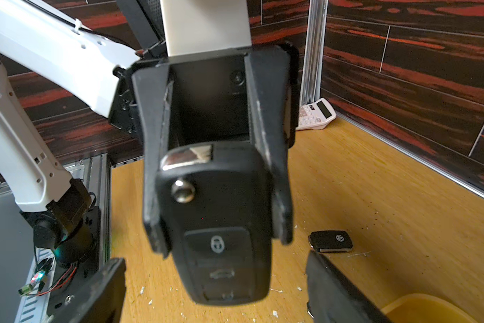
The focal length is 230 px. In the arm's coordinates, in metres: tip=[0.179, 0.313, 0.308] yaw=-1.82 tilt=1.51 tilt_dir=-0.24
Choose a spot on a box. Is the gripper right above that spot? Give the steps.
Box: at (437, 311)
Going straight down, the gripper lands at: (212, 268)
Gap right in the picture ≈ 0.249 m
Gap up in the picture ≈ 0.089 m, ignoring height (the point only appears below the landing spot because of the viewpoint)
Picture right, in the arm's axes = (cos(yaw), sin(yaw)) = (cos(-1.82), sin(-1.82)) = (-0.247, -0.969)
Picture up, in the arm's axes = (-sin(yaw), cos(yaw)) = (0.969, -0.247)
Move = gap right * picture right + gap up * picture up = 0.249 * (-0.247, -0.969) + 0.089 * (0.969, -0.247) = (0.025, -0.263) m
New position = tip + move = (0.179, 0.313) + (0.025, -0.263) = (0.204, 0.050) m
Length of the move = sqrt(0.025^2 + (-0.263)^2) = 0.264 m
Lined up (within 0.02 m)? 0.264 >= 0.02, so no
